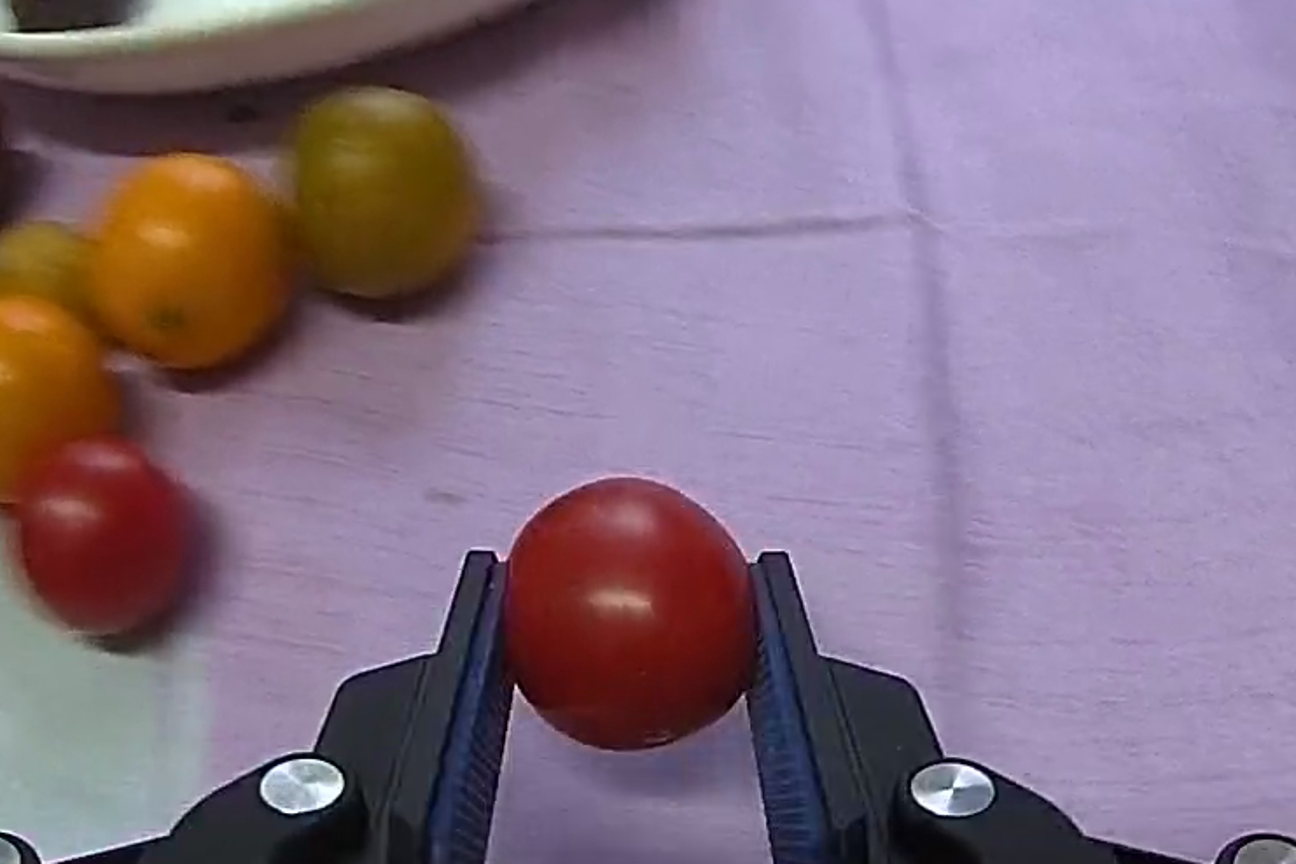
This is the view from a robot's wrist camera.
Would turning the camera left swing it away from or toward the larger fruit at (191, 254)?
toward
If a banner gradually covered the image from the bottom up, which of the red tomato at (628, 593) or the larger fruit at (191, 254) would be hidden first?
the red tomato
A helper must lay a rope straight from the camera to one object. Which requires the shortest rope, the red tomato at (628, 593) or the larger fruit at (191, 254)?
the red tomato
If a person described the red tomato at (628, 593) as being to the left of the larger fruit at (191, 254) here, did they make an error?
yes
